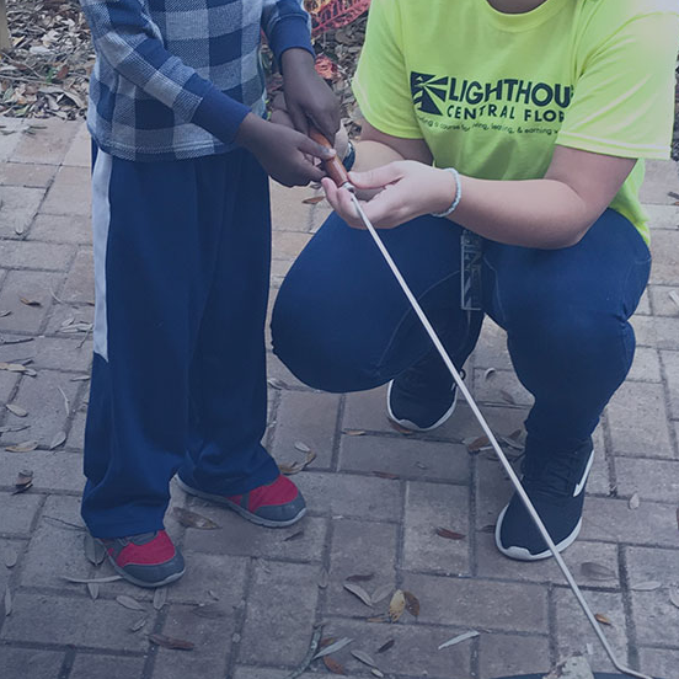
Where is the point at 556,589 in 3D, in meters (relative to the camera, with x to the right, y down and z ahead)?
(0.44, 0.50, 2.82)

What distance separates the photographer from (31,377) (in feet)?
11.0

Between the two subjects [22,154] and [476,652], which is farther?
[22,154]

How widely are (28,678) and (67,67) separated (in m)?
2.82

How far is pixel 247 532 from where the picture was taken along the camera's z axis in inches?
116

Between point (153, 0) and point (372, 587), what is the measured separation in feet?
4.07

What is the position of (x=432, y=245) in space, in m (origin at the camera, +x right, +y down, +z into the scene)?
(0.19, -0.19, 2.80)

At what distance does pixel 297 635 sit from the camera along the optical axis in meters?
2.69

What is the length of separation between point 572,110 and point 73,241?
71.9 inches

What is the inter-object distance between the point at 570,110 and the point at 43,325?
1.62 meters

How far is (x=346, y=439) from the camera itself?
3226 millimetres

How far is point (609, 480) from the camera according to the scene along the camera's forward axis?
3116 millimetres

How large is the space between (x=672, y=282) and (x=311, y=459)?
1251 millimetres

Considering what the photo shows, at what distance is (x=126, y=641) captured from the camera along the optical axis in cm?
266

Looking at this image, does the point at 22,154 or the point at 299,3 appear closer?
the point at 299,3

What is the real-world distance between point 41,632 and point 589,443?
1.16 m

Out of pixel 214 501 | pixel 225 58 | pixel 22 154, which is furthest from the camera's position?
pixel 22 154

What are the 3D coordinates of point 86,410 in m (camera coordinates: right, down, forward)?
(-0.57, 0.16, 3.13)

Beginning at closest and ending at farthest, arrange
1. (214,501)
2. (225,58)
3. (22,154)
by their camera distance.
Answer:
1. (225,58)
2. (214,501)
3. (22,154)

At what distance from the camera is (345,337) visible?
8.93 feet

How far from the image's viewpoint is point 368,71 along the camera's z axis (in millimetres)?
2716

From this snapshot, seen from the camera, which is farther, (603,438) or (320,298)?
(603,438)

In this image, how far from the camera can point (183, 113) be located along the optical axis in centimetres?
225
